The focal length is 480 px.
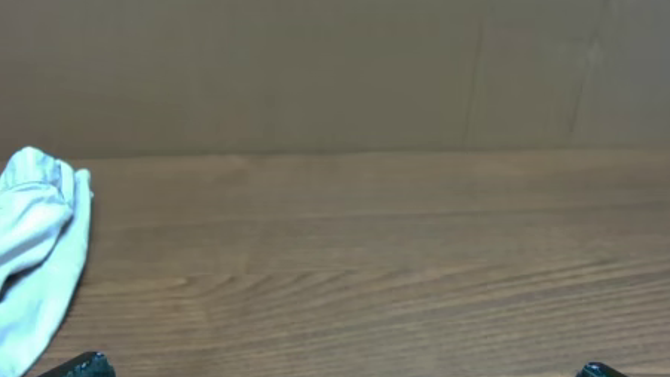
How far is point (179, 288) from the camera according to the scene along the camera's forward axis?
381 mm

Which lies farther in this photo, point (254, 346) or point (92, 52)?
point (92, 52)

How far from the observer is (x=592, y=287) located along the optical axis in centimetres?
38.3

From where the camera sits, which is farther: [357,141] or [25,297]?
[357,141]

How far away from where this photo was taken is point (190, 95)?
1.913 feet

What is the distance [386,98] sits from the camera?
0.601 m

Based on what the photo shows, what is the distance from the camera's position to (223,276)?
39.5cm

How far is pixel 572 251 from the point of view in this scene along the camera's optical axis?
428 mm

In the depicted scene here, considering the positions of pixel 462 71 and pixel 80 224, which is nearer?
pixel 80 224

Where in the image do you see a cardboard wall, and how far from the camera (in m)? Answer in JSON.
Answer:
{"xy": [315, 46], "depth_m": 0.567}

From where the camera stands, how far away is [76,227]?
419 millimetres

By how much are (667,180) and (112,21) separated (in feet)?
2.172

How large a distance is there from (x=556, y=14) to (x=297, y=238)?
0.404 metres

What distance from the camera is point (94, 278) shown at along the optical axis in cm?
39.3

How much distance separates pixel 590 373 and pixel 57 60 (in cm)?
61.7

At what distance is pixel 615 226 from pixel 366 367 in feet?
1.026

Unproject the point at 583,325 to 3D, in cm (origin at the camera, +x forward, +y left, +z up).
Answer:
(34.4, -18.3, -10.1)

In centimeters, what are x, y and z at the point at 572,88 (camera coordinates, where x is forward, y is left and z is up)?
(61.1, -30.3, 12.7)
